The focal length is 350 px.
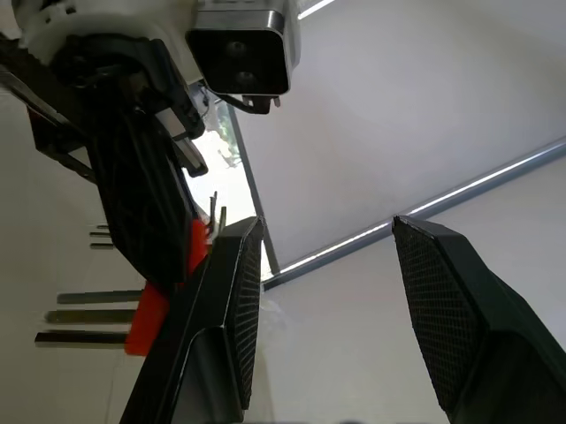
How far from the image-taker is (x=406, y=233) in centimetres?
9.4

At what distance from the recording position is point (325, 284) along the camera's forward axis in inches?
32.75

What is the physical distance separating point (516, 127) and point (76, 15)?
938 mm

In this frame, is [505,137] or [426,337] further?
[505,137]

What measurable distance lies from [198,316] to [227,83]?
0.112 metres

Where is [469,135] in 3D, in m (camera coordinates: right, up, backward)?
(0.460, 0.186, -0.836)

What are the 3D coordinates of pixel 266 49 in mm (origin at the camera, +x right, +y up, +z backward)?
(-5, 61, -129)

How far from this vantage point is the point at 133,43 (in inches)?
4.74

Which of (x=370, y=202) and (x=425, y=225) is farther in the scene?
(x=370, y=202)

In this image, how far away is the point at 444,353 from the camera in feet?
0.238

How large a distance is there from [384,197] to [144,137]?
808 millimetres

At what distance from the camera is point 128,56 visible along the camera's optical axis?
0.395ft

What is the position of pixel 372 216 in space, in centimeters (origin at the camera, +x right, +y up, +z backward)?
(23.3, -1.2, -86.9)

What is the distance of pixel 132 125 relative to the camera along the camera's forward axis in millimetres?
125

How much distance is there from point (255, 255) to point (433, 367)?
0.049m

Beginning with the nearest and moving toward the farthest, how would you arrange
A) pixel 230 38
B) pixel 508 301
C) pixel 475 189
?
pixel 508 301
pixel 230 38
pixel 475 189

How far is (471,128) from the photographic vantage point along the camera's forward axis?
32.98 inches

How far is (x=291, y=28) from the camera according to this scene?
13.3 cm

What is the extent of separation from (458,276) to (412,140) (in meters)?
0.889

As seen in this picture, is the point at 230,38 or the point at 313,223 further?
the point at 313,223

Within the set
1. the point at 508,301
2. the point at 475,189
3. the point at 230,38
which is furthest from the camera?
the point at 475,189

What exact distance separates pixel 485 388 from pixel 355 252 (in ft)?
2.637

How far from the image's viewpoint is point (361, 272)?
818 millimetres
